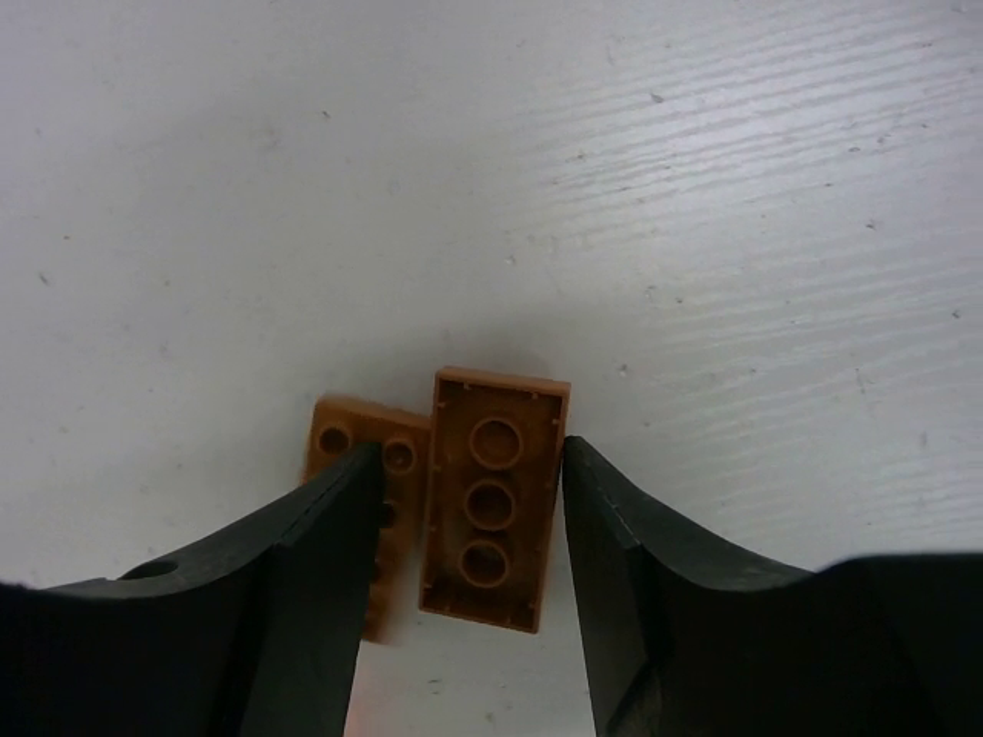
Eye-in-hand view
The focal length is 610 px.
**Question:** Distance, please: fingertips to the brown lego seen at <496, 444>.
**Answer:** 1.0 centimeters

